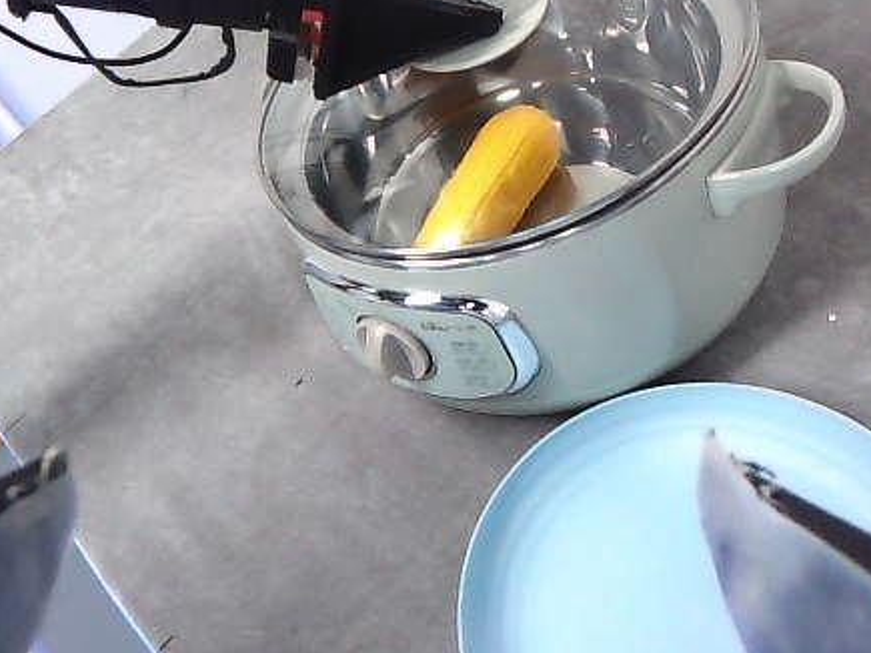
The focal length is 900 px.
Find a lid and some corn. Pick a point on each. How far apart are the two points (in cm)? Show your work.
Lid: pixel (639, 55), depth ≈ 47.4 cm
Corn: pixel (513, 153), depth ≈ 46.4 cm
Gap in the image plane ≈ 8.5 cm
Depth gap = 47.4 - 46.4 = 1.0 cm
Distance = sqrt(gap in the image plane^2 + depth gap^2) = sqrt(8.5^2 + 1.0^2) = 8.6 cm
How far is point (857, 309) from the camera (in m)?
0.438
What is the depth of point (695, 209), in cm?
36.7
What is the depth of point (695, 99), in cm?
44.3
